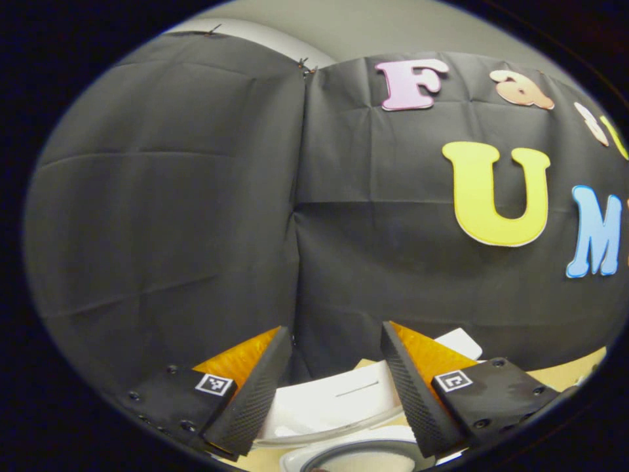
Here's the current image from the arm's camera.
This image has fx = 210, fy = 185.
what depth is the point at column 220, row 189 at
(Unit: mm) Answer in a sentence.
=> The depth is 586 millimetres.
Is the point at column 323, row 265 less than 340 millimetres away from where the picture was taken?
=> No.
If I'm looking through this camera, how far away is the point at column 403, row 339, in mm? Tell me briefly.
=> Around 114 millimetres.
Distance of the point at column 163, row 252 relative to the point at column 395, row 236, in mm? Tell me briefly.
=> 671 millimetres or so.
Distance, the point at column 403, row 339 to the point at column 434, row 210, in mm? Tell me briefly.
=> About 523 millimetres, straight-line.
For the point at column 299, row 84 and the point at column 434, row 210, whose distance to the camera is larger? Tell me briefly.
=> The point at column 299, row 84.
How far is the point at column 395, row 236 from where the picture was taken, in mm? Tell me briefly.
=> Maybe 598 millimetres.
What distance separates the point at column 163, row 252 from the camera, in mm? Answer in a sentence.
=> It's about 457 millimetres away.
